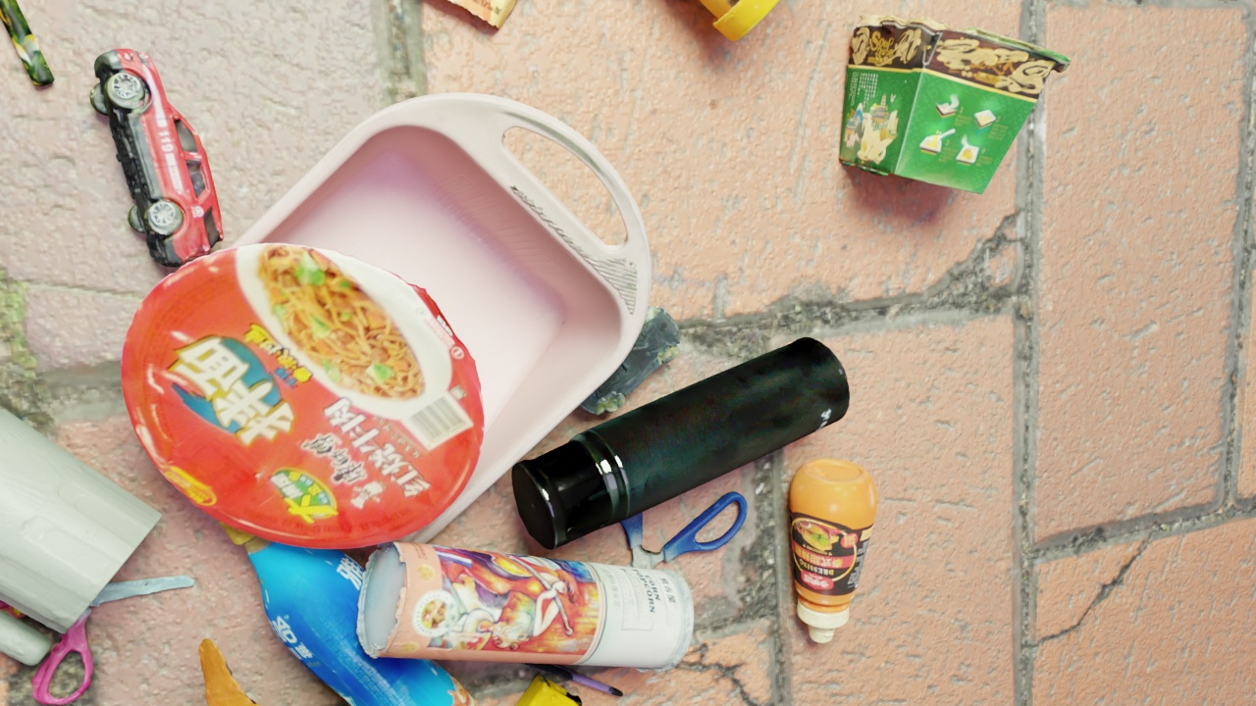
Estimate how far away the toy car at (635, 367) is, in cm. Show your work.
Endpoints: (669, 313), (597, 415)
Real size ≈ 8.8 cm
Size in pixels = √((669 − 597)² + (415 − 313)²) = 125 px
Focal length ≈ 900 px
Depth = focal length × real size / size in pixels = 900 × 8.8 / 125 = 63.4 cm
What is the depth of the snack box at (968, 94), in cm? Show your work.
Endpoints: (856, 26), (1067, 67)
Real size ≈ 15.6 cm
Size in pixels = √((1067 − 856)² + (67 − 26)²) = 215 px
Depth = focal length × real size / size in pixels = 900 × 15.6 / 215 = 65.3 cm
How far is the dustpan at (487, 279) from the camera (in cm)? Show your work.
Endpoints: (487, 95), (422, 541)
Real size ≈ 26.5 cm
Size in pixels = √((487 − 422)² + (541 − 95)²) = 451 px
Depth = focal length × real size / size in pixels = 900 × 26.5 / 451 = 52.9 cm
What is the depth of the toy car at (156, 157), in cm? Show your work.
Endpoints: (123, 49), (191, 260)
Real size ≈ 12.6 cm
Size in pixels = √((191 − 123)² + (260 − 49)²) = 222 px
Depth = focal length × real size / size in pixels = 900 × 12.6 / 222 = 51.1 cm
